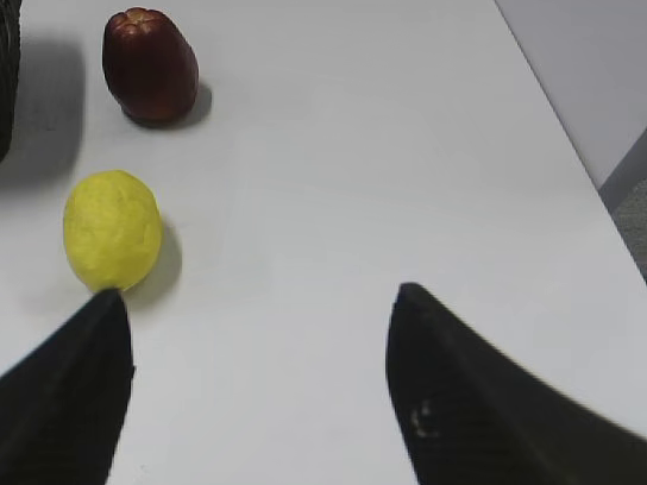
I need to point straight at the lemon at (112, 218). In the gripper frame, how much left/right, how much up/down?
7.3 cm left, 5.0 cm down.
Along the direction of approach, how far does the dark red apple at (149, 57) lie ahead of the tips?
Around 28.4 cm.
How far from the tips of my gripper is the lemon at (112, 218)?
Around 19.1 cm.
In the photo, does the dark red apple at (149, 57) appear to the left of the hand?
Yep.
